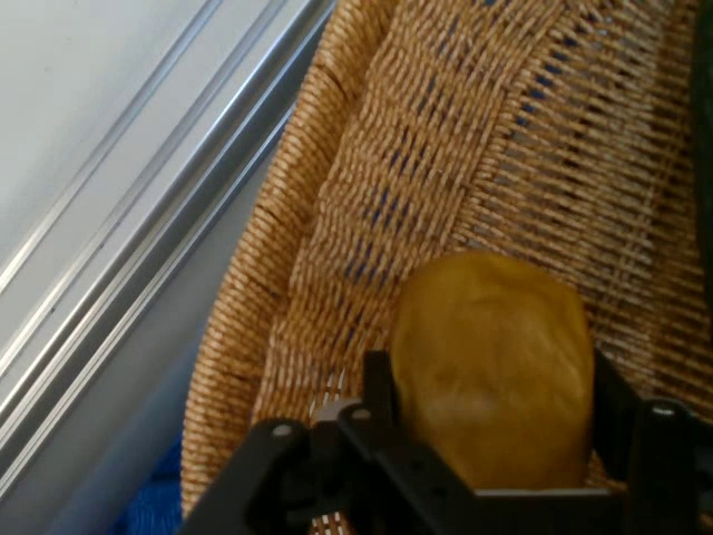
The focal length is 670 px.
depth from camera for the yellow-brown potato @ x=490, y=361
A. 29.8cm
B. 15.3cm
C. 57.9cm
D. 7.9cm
B
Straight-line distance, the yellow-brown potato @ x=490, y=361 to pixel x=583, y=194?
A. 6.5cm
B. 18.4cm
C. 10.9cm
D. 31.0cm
C
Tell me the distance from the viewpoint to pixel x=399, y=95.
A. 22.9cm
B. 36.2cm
A
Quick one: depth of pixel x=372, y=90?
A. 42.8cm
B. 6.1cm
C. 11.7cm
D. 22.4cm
D
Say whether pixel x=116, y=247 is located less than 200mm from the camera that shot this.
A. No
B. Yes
A
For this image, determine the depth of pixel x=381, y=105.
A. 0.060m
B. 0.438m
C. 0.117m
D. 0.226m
D
